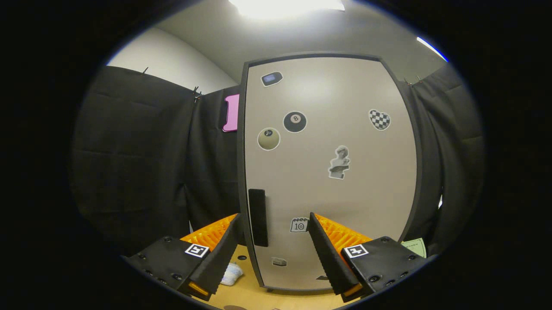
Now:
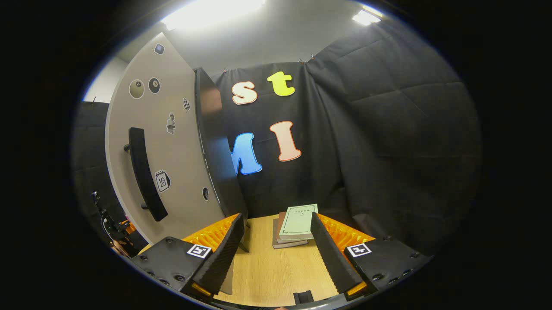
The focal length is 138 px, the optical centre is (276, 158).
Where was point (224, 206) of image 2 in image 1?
hidden
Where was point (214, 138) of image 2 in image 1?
hidden
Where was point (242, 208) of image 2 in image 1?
hidden
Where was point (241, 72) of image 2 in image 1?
hidden
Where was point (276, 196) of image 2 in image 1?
hidden
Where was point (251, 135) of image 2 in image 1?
hidden
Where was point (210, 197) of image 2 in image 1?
hidden
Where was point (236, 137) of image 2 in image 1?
hidden
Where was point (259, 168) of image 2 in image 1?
hidden
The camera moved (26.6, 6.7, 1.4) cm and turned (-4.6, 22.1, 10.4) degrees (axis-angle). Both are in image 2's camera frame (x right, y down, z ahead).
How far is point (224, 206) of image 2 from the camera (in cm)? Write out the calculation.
Match in image 1: hidden, so can't triangulate
Depth by eye ≈ 39.5 cm
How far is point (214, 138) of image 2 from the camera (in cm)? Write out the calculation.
Match in image 1: hidden, so can't triangulate
Depth by eye ≈ 45.8 cm
